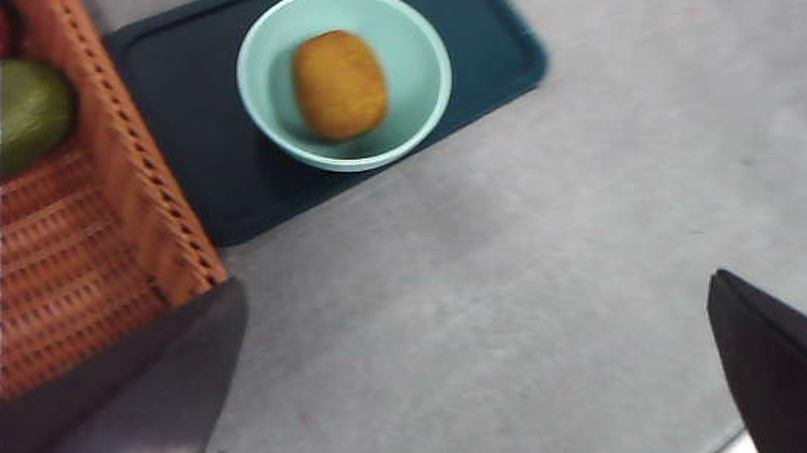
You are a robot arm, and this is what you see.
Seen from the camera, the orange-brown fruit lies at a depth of 399 millimetres.
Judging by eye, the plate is 497 millimetres from the camera.
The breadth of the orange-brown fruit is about 54 millimetres.
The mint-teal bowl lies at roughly 435 millimetres from the camera.
